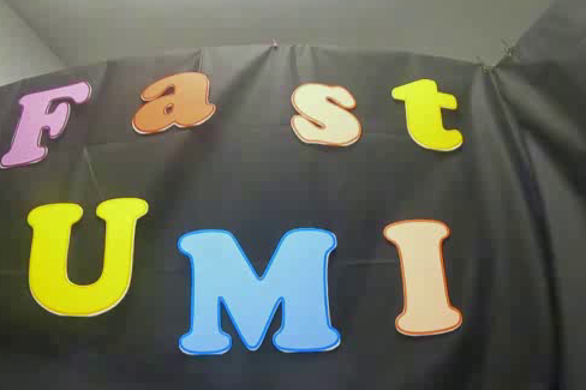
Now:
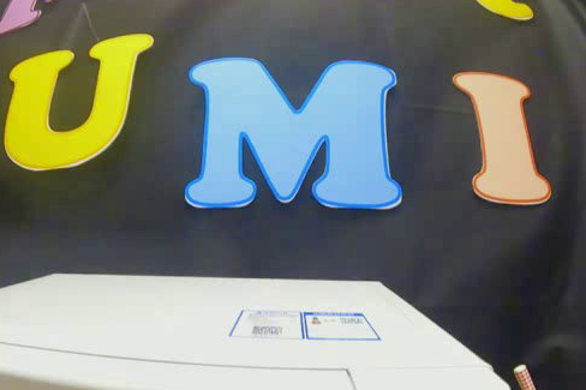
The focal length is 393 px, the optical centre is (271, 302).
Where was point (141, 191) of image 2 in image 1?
[144, 337]
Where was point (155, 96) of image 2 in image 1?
[152, 259]
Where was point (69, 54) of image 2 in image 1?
[78, 209]
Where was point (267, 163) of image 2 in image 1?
[239, 321]
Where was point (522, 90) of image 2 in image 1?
[442, 230]
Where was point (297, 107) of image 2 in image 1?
[260, 274]
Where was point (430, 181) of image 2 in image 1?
[362, 324]
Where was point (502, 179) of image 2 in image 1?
[420, 316]
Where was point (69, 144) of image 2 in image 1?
[86, 296]
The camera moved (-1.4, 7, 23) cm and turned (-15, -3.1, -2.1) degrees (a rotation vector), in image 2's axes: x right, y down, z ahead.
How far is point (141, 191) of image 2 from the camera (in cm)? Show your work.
Match in image 1: (144, 337)
Lens distortion: too large to triangulate
Depth ≈ 57.3 cm
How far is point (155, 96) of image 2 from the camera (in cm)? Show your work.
Match in image 1: (152, 259)
Lens distortion: too large to triangulate
Depth ≈ 54.7 cm
